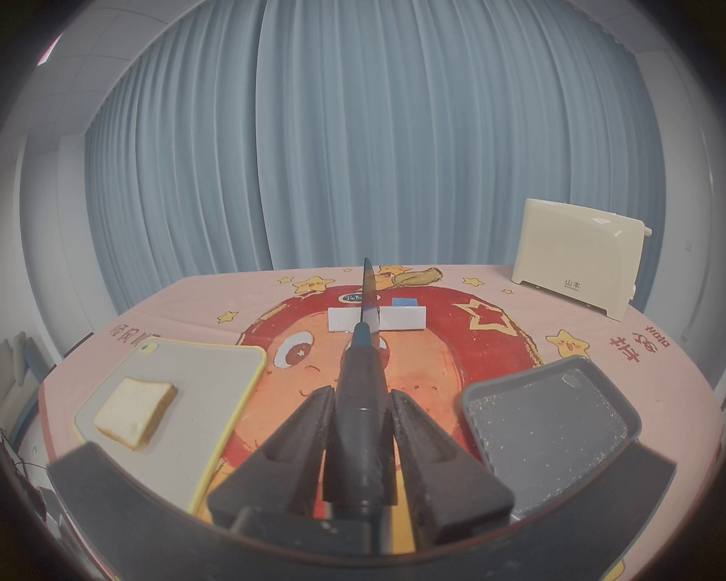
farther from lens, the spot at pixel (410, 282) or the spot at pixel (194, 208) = the spot at pixel (194, 208)
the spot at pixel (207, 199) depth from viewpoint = 896 mm
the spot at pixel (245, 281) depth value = 428 mm
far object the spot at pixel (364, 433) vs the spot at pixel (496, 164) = the spot at pixel (496, 164)
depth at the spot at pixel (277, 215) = 885 mm
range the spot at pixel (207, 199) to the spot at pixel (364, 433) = 1362 mm
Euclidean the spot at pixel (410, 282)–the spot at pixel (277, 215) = 816 mm
